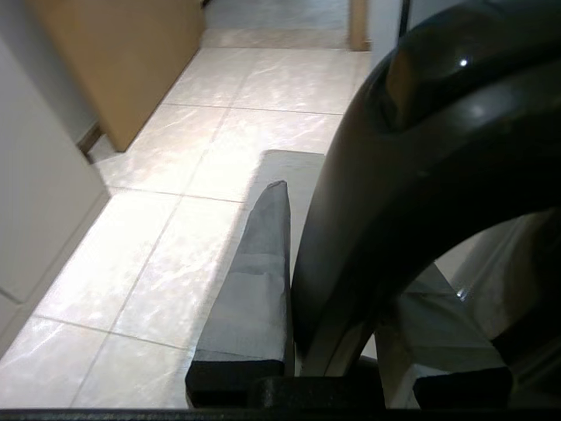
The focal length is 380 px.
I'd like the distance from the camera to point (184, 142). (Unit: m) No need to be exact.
about 1.90 meters
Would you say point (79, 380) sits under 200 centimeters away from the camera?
yep
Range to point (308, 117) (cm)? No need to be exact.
about 193 centimeters
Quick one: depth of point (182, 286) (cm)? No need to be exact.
about 136 centimeters
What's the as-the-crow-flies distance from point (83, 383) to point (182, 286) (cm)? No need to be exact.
about 42 centimeters
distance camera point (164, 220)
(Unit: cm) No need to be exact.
about 157 centimeters
